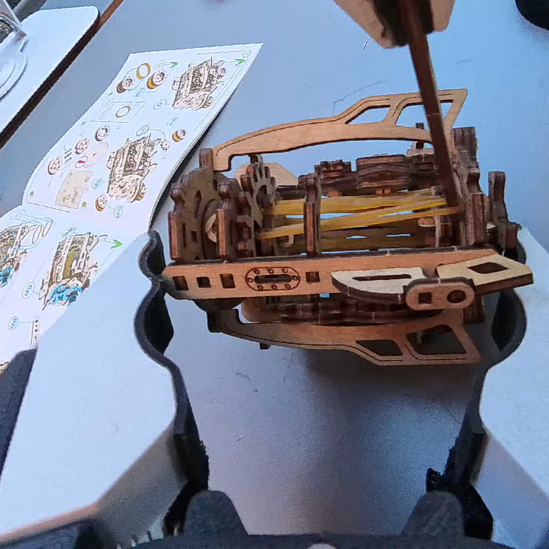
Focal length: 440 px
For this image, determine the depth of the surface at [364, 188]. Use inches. 4.9 inches
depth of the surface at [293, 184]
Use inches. 5.9 inches
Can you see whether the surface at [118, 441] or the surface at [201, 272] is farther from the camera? The surface at [201, 272]
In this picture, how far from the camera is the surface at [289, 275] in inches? 4.3 inches
